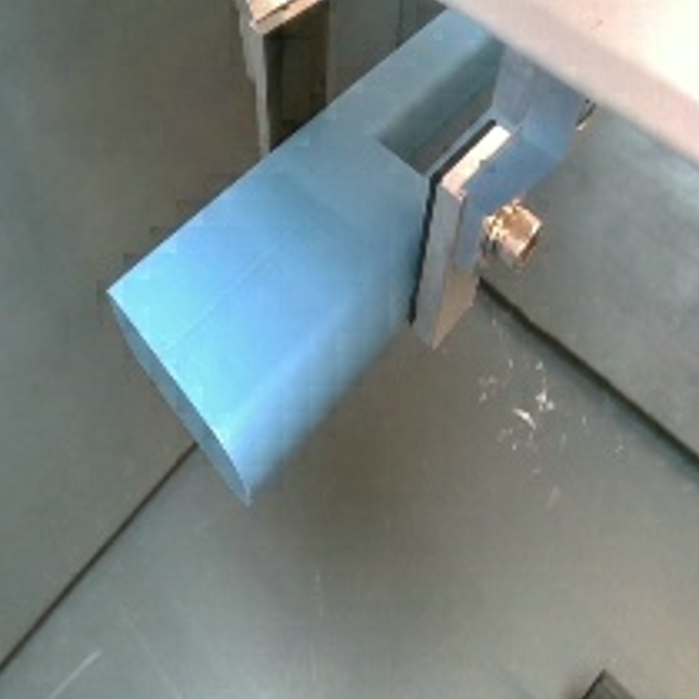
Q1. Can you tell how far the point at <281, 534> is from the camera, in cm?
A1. 28.1 cm.

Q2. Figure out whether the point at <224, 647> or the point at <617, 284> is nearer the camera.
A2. The point at <224, 647>.

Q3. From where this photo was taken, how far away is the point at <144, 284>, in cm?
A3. 12.8 cm.

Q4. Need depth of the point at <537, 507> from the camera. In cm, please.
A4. 29.0 cm.

